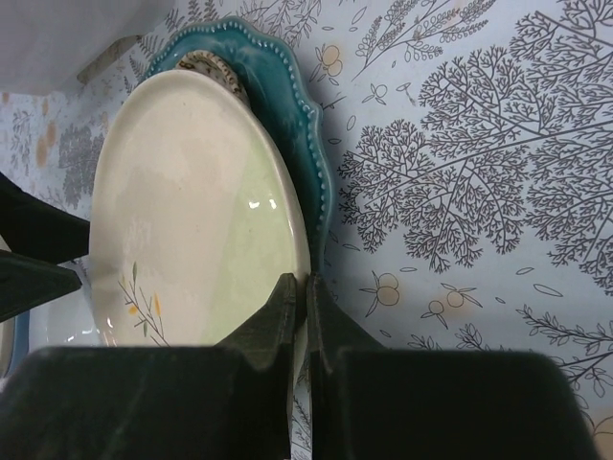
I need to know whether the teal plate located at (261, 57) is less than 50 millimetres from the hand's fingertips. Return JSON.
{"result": false}

